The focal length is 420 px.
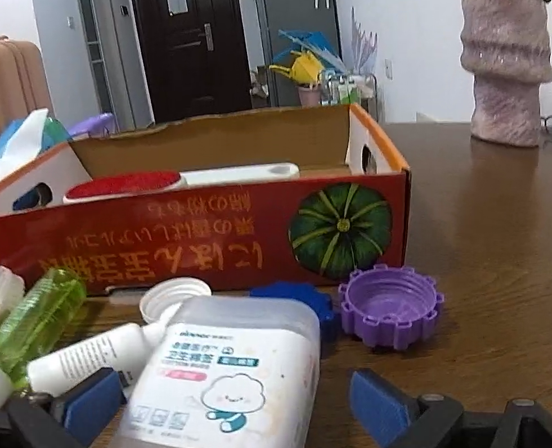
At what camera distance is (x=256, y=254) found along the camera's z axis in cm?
24.6

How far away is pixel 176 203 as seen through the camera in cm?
23.5

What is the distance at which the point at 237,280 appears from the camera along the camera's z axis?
253 millimetres

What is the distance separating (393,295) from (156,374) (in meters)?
0.13

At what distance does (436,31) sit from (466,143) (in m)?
0.90

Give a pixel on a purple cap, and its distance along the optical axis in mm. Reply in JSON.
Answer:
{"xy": [390, 310], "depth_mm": 205}

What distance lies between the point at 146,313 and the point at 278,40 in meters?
2.94

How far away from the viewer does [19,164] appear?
408 mm

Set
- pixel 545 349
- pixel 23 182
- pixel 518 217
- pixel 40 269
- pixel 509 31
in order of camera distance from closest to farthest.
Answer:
pixel 545 349 < pixel 40 269 < pixel 518 217 < pixel 23 182 < pixel 509 31

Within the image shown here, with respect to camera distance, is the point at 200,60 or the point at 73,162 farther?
the point at 200,60

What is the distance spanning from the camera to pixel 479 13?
1.493ft

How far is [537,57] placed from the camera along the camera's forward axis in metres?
0.44

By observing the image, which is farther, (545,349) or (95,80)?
(95,80)

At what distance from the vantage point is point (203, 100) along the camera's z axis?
4.69 metres

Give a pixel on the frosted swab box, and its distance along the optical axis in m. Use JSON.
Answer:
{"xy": [230, 387], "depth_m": 0.131}

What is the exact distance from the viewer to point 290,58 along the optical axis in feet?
8.99

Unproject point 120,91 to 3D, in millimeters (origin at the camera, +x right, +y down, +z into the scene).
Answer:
(-1523, -1365, 3860)

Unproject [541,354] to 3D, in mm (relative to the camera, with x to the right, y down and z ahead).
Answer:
(139, 62, 178)

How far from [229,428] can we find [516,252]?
246 millimetres
